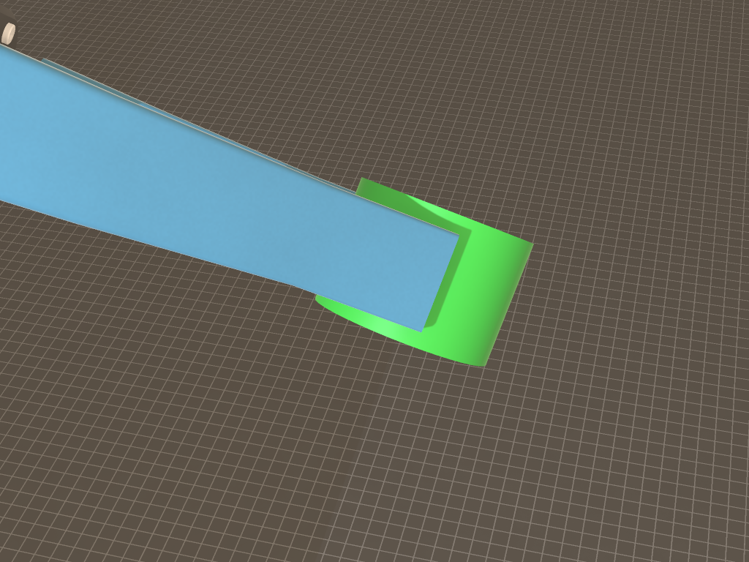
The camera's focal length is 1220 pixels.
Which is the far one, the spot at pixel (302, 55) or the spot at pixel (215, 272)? the spot at pixel (302, 55)
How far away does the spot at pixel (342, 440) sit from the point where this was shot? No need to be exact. ~1.5m
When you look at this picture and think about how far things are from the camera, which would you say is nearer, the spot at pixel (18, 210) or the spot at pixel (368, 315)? the spot at pixel (368, 315)
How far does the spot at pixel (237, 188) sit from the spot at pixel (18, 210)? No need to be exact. ~1.7m
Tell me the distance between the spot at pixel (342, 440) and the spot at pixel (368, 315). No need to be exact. ~1.2m
